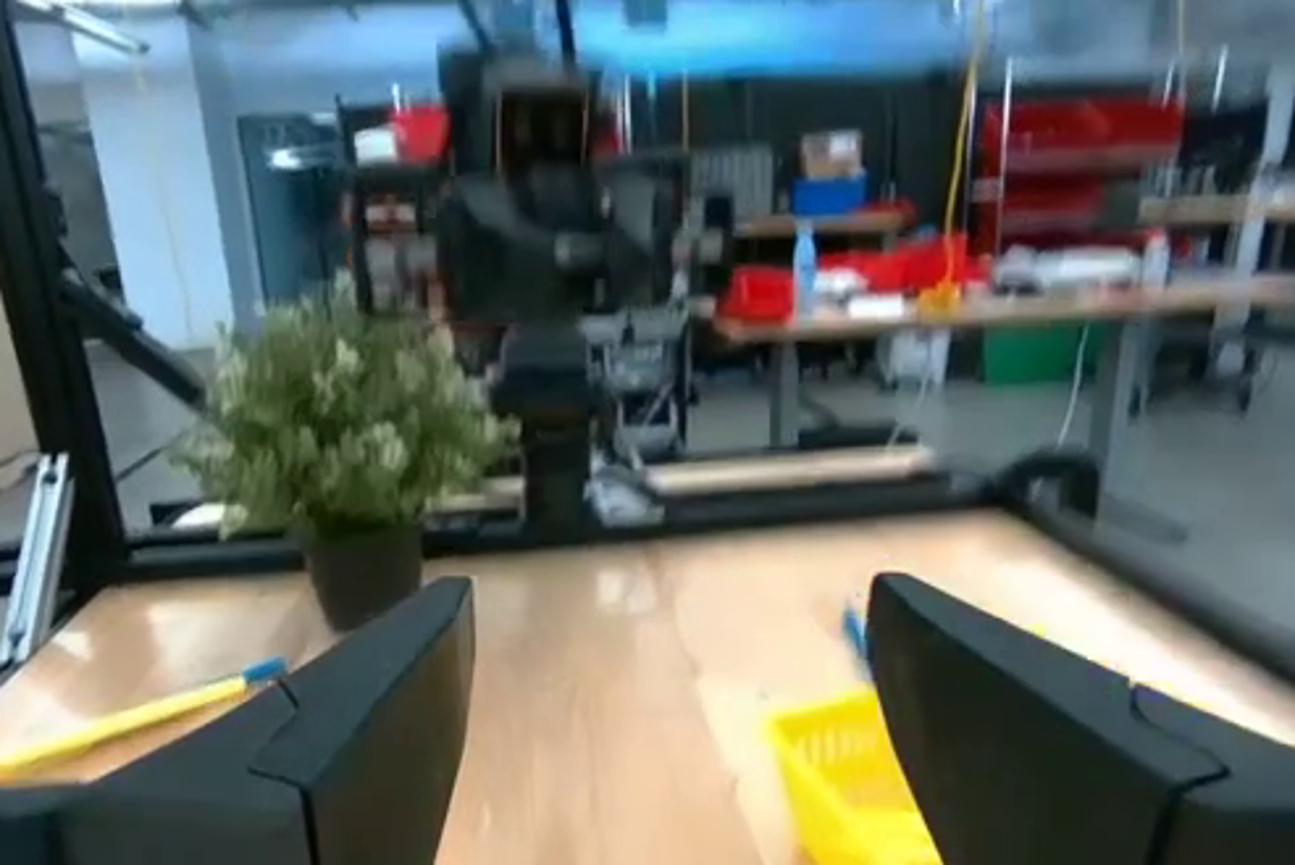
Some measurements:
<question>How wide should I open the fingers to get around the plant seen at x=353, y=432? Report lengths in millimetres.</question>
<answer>165 millimetres</answer>
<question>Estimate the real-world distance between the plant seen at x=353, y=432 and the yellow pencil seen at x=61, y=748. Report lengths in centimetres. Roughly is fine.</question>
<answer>22 centimetres</answer>
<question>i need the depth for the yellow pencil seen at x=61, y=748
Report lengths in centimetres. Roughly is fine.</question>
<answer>44 centimetres</answer>
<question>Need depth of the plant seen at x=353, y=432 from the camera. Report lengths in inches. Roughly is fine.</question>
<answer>19 inches</answer>
